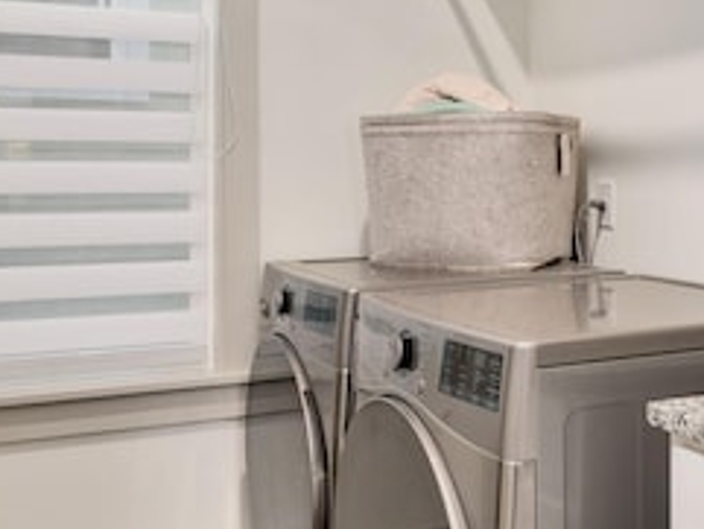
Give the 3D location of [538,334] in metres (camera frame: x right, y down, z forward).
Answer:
(0.26, 0.10, 1.38)

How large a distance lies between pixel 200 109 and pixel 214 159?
13cm

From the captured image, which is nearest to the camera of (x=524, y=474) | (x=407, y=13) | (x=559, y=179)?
(x=524, y=474)

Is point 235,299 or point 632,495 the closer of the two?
point 632,495

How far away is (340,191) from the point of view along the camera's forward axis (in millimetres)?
2678

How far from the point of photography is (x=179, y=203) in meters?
2.59

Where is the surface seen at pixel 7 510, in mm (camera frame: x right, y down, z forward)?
(-757, 555, 2505)

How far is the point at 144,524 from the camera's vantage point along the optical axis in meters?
2.59

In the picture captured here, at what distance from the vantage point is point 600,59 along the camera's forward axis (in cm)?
244

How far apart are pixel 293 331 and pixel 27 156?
2.49ft

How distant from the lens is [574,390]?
4.33 feet

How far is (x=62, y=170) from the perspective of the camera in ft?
8.18

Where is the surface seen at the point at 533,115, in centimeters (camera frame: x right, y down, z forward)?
(39, -32, 216)

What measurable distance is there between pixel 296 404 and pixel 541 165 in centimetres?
73

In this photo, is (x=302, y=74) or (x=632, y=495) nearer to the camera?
(x=632, y=495)

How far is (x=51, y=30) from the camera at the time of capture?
2.48 meters

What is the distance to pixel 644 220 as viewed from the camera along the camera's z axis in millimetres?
2255

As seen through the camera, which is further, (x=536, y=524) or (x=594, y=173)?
(x=594, y=173)

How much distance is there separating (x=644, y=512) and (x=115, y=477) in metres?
1.53

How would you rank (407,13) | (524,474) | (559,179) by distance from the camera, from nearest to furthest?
(524,474) → (559,179) → (407,13)

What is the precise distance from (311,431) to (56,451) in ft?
2.66

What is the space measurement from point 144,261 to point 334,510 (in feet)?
2.99

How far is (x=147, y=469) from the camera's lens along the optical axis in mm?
2587
